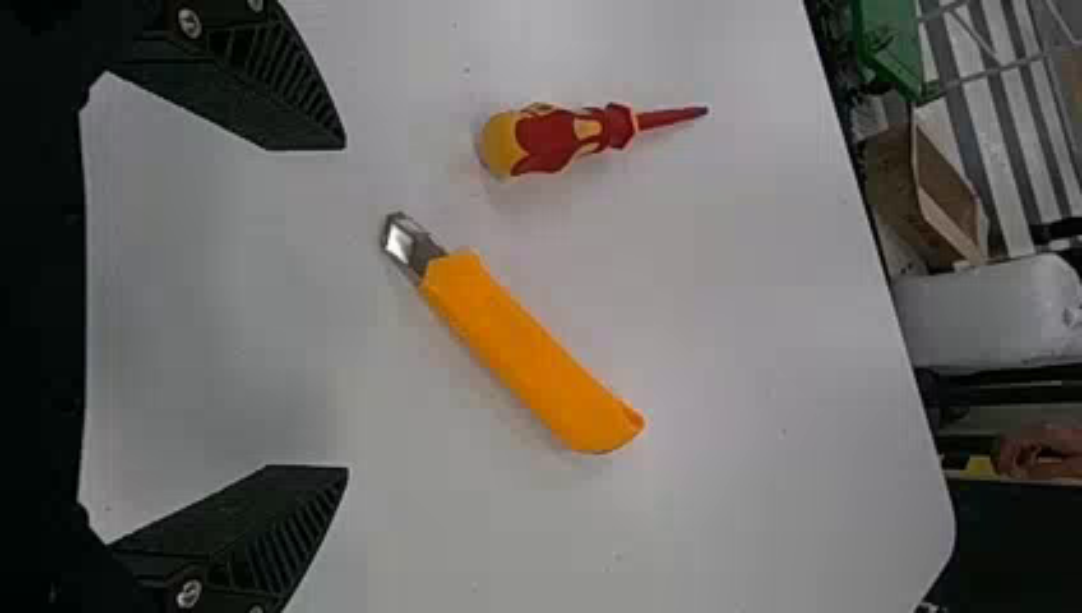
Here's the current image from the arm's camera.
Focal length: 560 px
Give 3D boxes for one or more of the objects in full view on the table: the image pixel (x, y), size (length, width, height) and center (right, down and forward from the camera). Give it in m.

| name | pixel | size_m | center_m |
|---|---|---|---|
| red yellow screwdriver | [537, 139] | [0.125, 0.029, 0.035] | [0.021, -0.086, 0.287] |
| orange utility knife | [583, 415] | [0.143, 0.031, 0.025] | [-0.014, 0.017, 0.245] |

